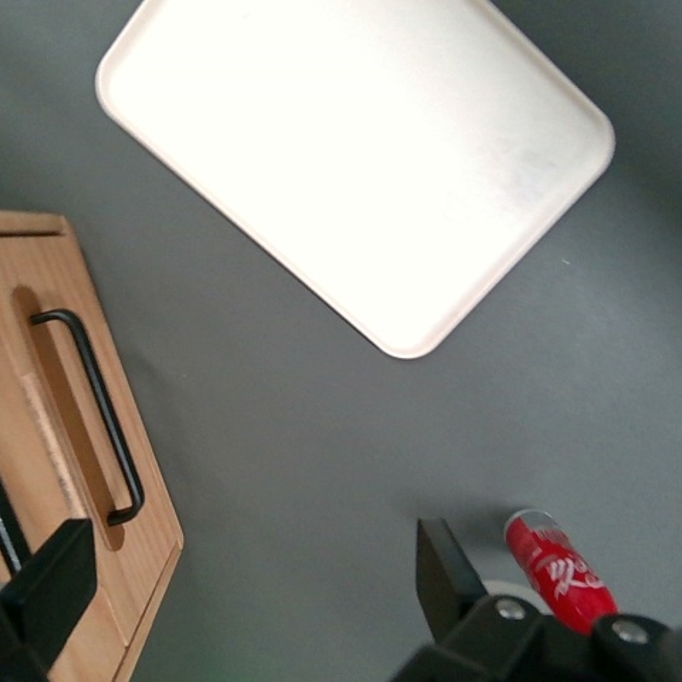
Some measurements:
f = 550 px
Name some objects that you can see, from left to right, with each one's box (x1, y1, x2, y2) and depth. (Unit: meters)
1. white rectangular tray: [97, 0, 614, 358], 0.476 m
2. red soda can: [504, 509, 618, 635], 0.447 m

